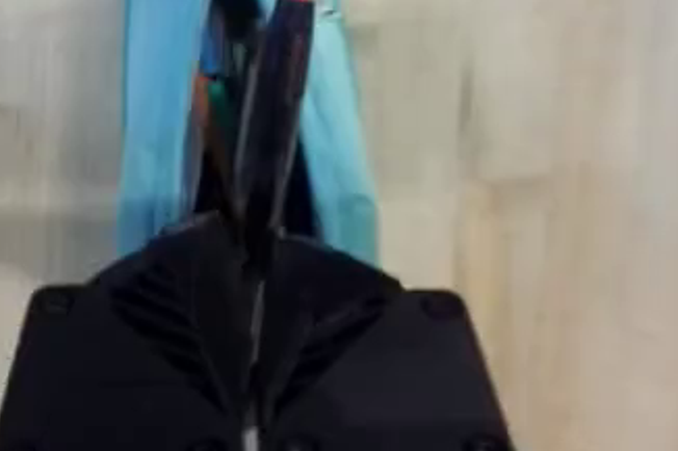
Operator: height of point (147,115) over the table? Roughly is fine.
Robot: 3 inches
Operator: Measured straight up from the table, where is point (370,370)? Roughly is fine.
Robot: 9 inches
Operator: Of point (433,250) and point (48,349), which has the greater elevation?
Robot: Point (48,349)
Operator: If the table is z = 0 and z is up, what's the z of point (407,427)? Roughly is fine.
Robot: 9 inches
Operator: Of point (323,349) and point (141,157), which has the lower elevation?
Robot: Point (141,157)
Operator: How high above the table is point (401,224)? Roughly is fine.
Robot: 0 inches
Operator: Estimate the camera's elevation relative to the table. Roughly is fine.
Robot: 13 inches
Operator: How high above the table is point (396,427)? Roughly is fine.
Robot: 9 inches
